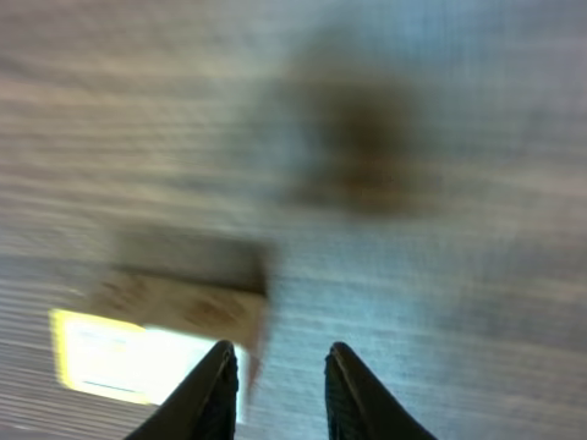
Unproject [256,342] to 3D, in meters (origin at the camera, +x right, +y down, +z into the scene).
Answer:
(-0.012, 0.040, 0.128)

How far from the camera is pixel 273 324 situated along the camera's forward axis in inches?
5.56

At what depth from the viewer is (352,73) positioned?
113 millimetres

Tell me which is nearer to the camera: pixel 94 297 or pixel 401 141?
pixel 401 141

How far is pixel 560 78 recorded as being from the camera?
0.346 feet

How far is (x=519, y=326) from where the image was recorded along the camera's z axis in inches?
5.01

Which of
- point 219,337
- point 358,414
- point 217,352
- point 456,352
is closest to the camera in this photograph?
point 358,414

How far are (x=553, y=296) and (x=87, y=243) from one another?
6.19 inches

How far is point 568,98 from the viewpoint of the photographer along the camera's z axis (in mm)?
106

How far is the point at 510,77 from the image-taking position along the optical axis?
10.7cm

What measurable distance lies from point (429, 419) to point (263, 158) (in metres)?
0.109

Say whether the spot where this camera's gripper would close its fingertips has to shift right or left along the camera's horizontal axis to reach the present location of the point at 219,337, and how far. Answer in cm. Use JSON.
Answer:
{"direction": "left", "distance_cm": 1.8}

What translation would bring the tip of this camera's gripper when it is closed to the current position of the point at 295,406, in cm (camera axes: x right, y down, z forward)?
(0.4, 3.6, 5.6)

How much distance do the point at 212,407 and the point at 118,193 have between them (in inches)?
3.65

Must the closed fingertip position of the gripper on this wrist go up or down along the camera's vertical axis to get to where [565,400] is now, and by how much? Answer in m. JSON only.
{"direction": "down", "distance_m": 0.025}

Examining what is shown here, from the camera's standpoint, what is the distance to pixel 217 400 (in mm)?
72

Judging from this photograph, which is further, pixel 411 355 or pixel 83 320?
pixel 411 355

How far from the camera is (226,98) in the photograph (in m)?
0.120

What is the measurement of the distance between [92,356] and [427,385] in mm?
110

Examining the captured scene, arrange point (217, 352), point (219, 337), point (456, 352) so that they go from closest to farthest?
point (217, 352), point (219, 337), point (456, 352)

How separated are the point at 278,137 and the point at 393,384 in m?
0.094

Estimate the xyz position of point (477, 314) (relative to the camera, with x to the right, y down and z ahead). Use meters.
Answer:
(0.059, 0.030, 0.128)

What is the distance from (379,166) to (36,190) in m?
0.121

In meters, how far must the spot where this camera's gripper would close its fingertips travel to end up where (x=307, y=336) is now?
0.047

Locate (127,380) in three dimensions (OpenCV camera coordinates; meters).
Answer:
(-0.050, 0.048, 0.117)

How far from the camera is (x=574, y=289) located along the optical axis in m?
0.121

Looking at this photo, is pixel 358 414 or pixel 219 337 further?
pixel 219 337
